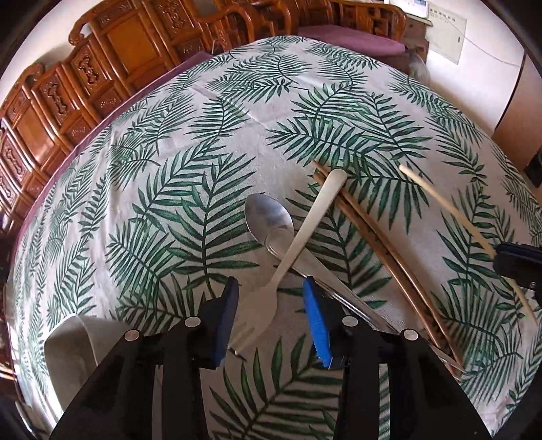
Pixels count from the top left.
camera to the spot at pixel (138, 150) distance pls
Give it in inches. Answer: approximately 9.1 inches
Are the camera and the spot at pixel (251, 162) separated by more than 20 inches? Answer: no
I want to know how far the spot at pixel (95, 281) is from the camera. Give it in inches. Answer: approximately 6.3 inches
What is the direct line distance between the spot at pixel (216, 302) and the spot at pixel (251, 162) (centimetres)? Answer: approximately 12.7 centimetres
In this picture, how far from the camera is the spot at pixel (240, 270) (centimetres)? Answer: approximately 14.2 centimetres
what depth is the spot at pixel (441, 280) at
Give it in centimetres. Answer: approximately 11.2 centimetres
